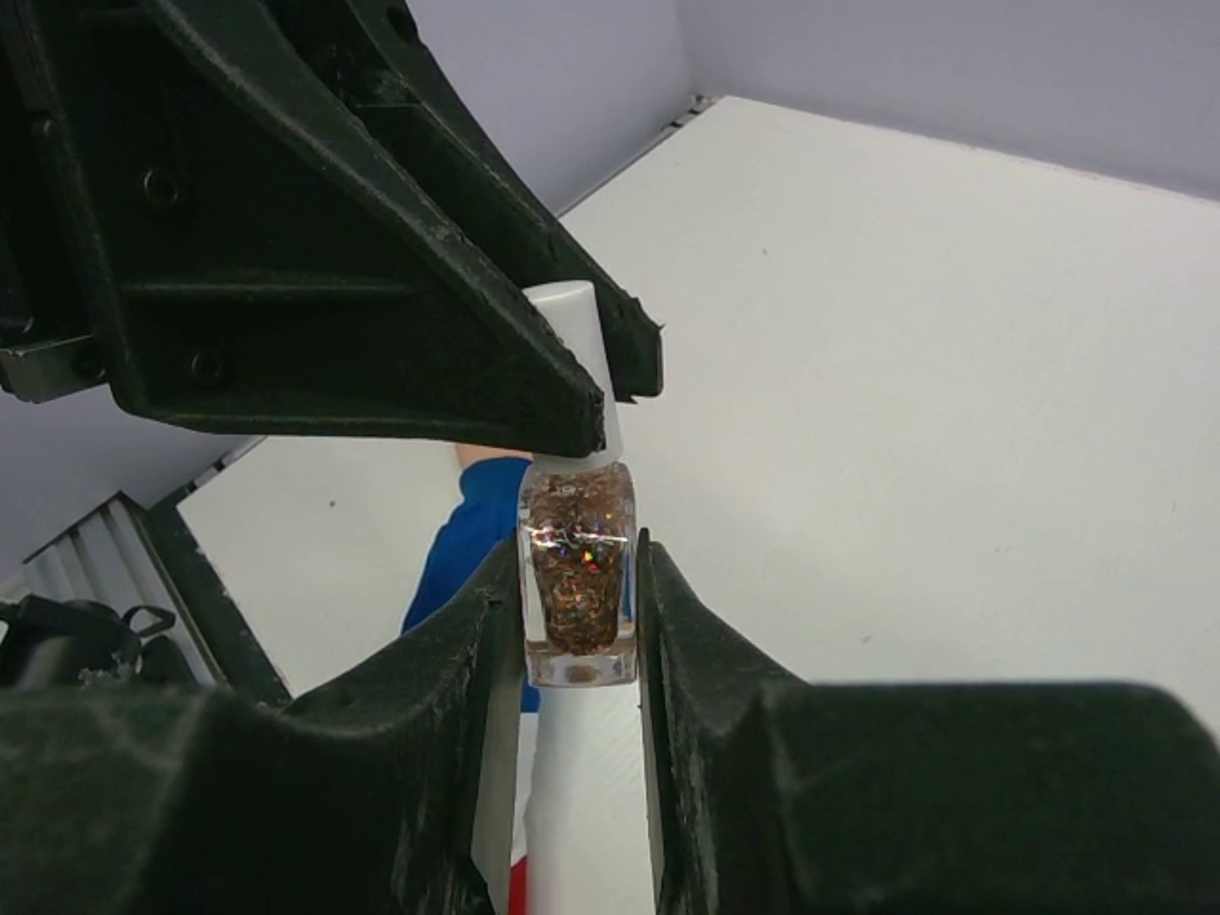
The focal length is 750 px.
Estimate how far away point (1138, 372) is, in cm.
47.2
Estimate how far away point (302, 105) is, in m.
0.106
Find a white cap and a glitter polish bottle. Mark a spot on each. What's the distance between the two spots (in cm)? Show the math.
White cap: at (565, 304), depth ≈ 11.7 cm
Glitter polish bottle: at (578, 500), depth ≈ 12.7 cm
Difference in the image plane ≈ 3.1 cm
Depth difference = 12.7 - 11.7 = 1.0 cm
Straight-line distance = √(difference in the image plane² + depth difference²) = √(3.1² + 1.0²) = 3.3 cm
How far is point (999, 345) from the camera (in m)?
0.514
